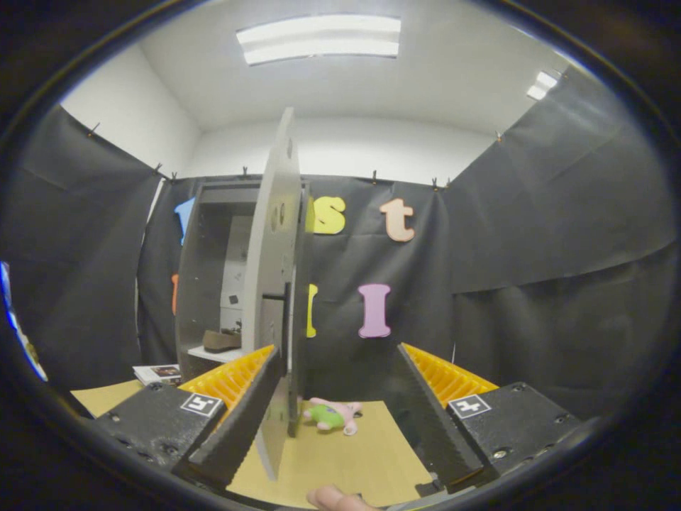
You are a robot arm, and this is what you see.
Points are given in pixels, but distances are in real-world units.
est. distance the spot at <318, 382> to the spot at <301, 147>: 196.1 cm
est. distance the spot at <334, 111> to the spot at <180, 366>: 247.2 cm
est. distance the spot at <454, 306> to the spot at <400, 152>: 150.4 cm
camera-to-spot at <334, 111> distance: 182.7 cm
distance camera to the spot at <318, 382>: 97.5 cm
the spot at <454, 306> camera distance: 102.1 cm
